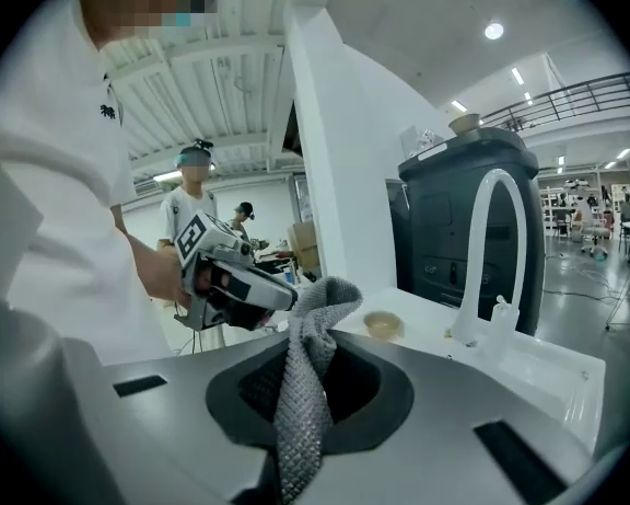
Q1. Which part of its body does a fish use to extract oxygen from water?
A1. A fish uses its gills to extract oxygen from water.

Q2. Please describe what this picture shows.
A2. The picture shows a wide-angle view of a bright indoor workspace in which a grey textured cloth hangs in front of the camera, with a white sink and faucet and a large dark container to the right, and people in white shirts to the left, one of whom holds a handheld gripper device.

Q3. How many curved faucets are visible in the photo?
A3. There is one curved faucet visible.

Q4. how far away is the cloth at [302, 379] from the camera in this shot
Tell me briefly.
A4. Around 2.8 inches.

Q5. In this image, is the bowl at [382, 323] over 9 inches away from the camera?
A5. yes

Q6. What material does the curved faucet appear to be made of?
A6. The curved faucet appears to be made of white plastic.

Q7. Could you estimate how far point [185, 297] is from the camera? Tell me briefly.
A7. 7.7 inches, roughly.

